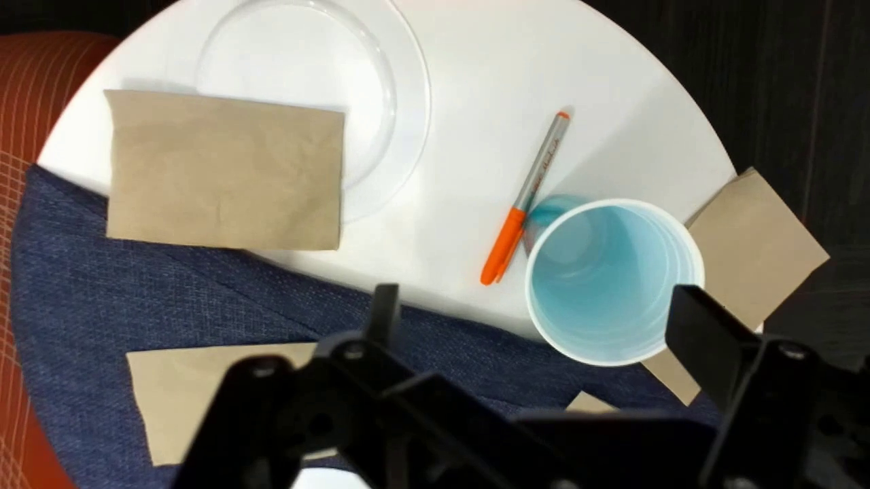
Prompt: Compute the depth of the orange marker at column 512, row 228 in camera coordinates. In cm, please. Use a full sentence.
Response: Along the camera's viewing axis, the orange marker at column 512, row 228 is 37.9 cm out.

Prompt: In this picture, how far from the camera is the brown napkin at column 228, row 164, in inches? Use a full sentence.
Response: The brown napkin at column 228, row 164 appears at a camera distance of 14.2 in.

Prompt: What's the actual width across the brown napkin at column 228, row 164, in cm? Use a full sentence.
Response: The span of the brown napkin at column 228, row 164 from edge to edge is 10.7 cm.

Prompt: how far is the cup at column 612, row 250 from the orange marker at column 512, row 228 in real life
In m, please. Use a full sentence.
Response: The cup at column 612, row 250 lies at a distance from the orange marker at column 512, row 228 of about 0.078 m.

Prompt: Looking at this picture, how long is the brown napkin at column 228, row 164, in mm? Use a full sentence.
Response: Judging from the image, the brown napkin at column 228, row 164 is about 164 mm long.

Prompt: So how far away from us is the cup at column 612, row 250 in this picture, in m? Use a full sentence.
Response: Seen from the camera, the cup at column 612, row 250 lies at a depth of 0.381 m.

